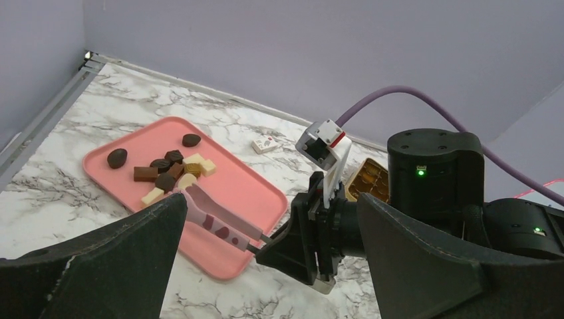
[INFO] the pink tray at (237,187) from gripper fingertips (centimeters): 40.7
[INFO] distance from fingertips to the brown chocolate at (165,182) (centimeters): 36.7
